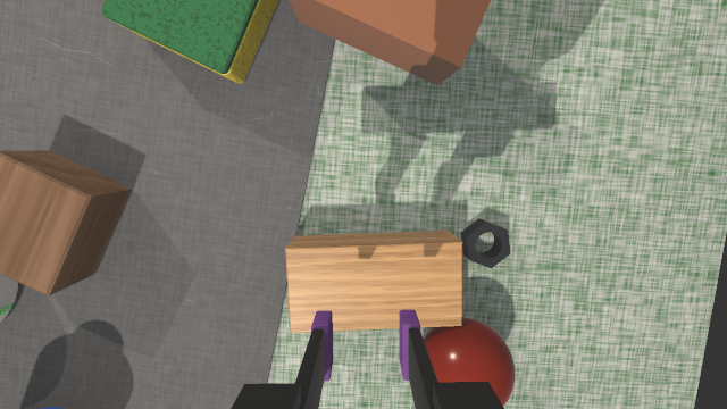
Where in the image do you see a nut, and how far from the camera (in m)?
(494, 251), 0.245 m

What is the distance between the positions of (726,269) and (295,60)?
1.39 m

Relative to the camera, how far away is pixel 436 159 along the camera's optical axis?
0.24 m

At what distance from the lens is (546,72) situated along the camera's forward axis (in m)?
0.24

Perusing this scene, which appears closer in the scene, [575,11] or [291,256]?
[291,256]

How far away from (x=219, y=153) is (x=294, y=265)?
0.277 feet

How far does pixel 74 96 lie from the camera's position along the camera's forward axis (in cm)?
23.0

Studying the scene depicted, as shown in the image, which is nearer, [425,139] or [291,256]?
[291,256]

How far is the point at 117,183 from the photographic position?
23.4cm

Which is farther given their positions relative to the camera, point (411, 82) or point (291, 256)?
point (411, 82)

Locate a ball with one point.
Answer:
[471, 356]

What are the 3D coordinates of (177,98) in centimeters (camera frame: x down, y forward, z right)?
(-6.3, 23.2, -11.1)

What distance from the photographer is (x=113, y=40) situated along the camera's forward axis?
0.23 m

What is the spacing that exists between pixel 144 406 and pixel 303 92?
9.05 inches

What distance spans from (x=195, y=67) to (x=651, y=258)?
1.024 ft

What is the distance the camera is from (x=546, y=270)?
255mm

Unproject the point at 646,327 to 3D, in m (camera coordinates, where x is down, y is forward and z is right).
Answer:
(0.083, 0.263, 0.191)

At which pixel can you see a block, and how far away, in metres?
[375,280], 0.216 metres

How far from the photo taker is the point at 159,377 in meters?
0.26

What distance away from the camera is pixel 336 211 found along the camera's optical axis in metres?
0.25
